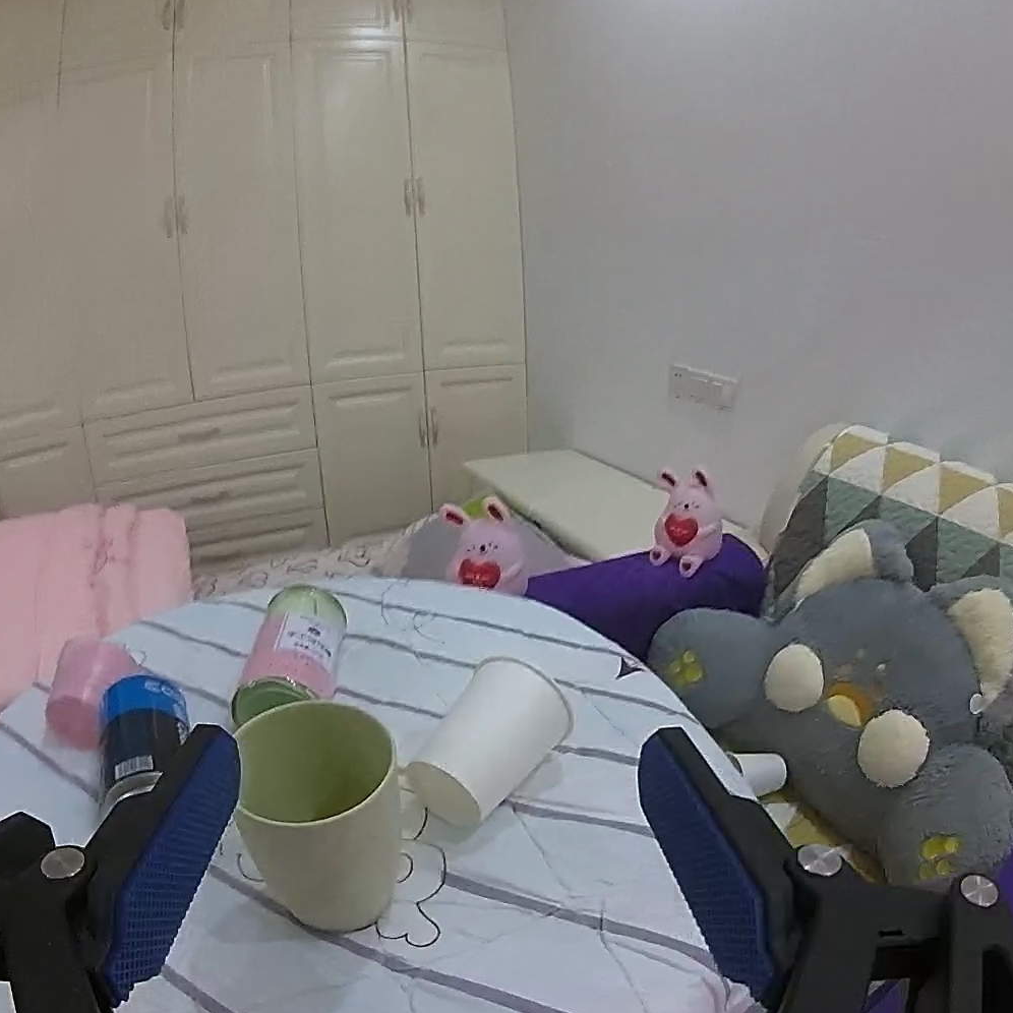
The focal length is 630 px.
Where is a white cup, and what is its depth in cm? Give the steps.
Location: (505, 722)
Edge pixels: (440, 816), (541, 673)
Size in pixels = √((541 − 440)² + (816 − 673)²) = 175 px
Real size ≈ 10.1 cm
Distance from the camera = focal length × real size ÷ size in pixels = 630 × 10.1 ÷ 175 = 36.4 cm
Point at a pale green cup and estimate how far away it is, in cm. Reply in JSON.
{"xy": [319, 800], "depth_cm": 30.6}
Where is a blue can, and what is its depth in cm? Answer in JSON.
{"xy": [143, 709], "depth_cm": 35.5}
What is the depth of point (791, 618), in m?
0.786
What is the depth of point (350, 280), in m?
1.904
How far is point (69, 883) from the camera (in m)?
0.066
